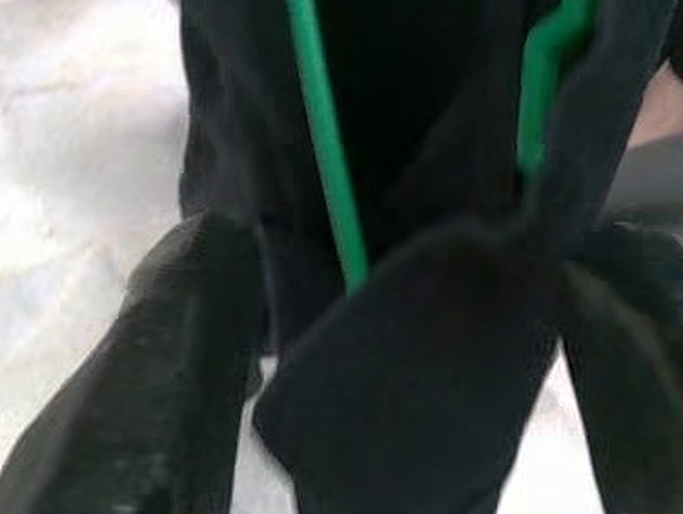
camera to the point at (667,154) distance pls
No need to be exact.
0.32 m
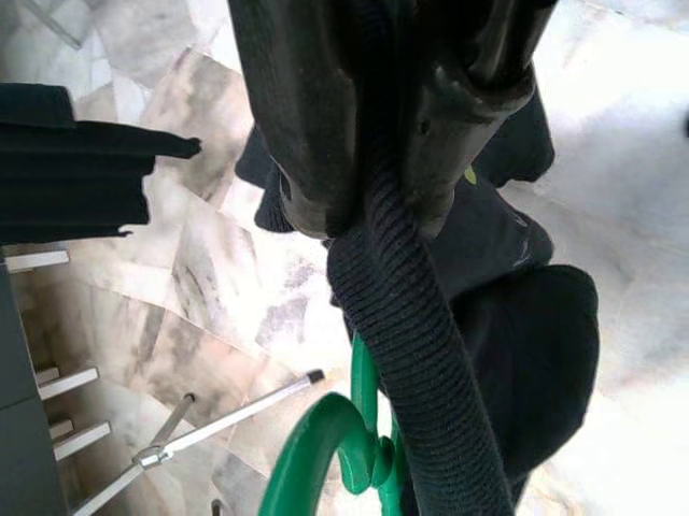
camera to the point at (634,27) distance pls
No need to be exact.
0.58 m
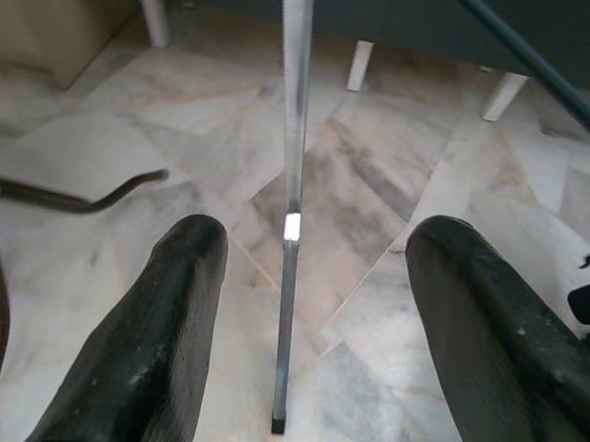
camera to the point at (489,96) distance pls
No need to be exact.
1.17 m
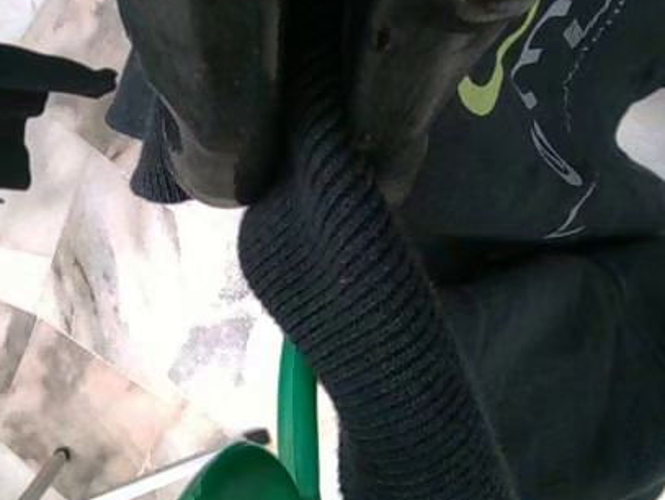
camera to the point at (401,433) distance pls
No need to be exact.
0.09 m
